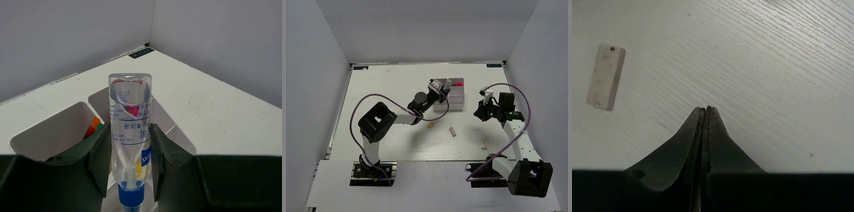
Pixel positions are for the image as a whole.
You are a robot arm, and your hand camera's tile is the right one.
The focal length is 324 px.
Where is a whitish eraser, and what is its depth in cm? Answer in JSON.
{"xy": [606, 76], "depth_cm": 27.4}
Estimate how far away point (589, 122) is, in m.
0.289
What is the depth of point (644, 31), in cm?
28.1
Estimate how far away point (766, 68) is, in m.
0.262
